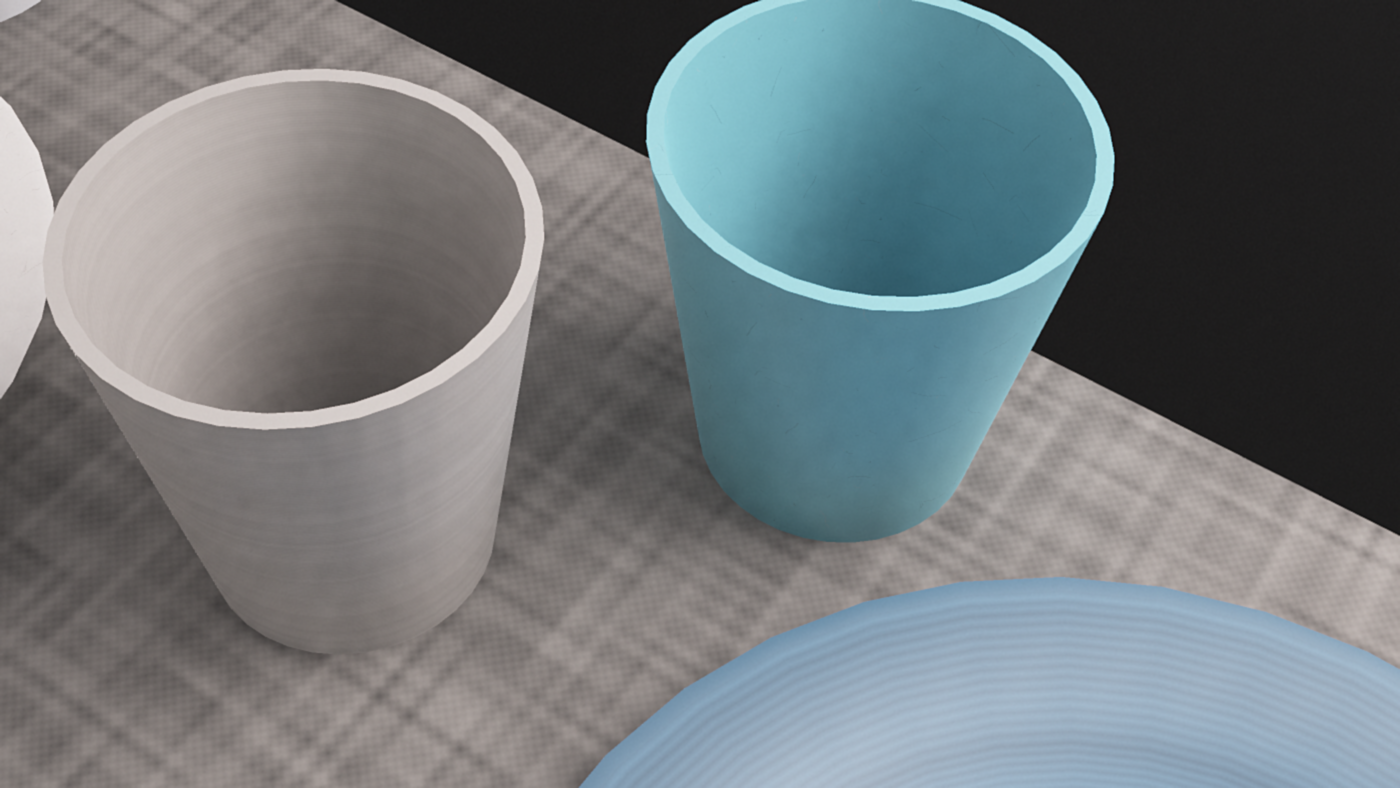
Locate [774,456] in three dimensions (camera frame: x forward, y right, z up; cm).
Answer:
(35.1, 1.4, -1.2)

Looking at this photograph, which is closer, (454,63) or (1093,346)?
(454,63)

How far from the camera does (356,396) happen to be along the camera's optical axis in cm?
37.9

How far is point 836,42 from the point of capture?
35.6cm

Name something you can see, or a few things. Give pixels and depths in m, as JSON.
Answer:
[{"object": "cup", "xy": [305, 308], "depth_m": 0.361}]

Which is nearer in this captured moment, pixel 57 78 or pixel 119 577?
pixel 119 577

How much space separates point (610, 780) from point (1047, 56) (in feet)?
0.499

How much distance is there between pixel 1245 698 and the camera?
13.35 inches

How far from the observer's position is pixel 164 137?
322 mm

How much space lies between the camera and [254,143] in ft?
1.093

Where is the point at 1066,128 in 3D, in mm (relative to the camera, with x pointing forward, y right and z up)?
(338, 67, 48)

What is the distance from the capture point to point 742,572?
14.51 inches

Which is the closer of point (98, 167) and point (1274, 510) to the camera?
point (98, 167)

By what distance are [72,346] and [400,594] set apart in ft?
0.260

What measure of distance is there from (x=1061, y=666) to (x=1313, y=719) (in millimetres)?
46

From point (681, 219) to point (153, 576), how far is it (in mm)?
132

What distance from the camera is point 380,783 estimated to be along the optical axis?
33.7cm

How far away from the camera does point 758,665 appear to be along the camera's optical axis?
0.335m
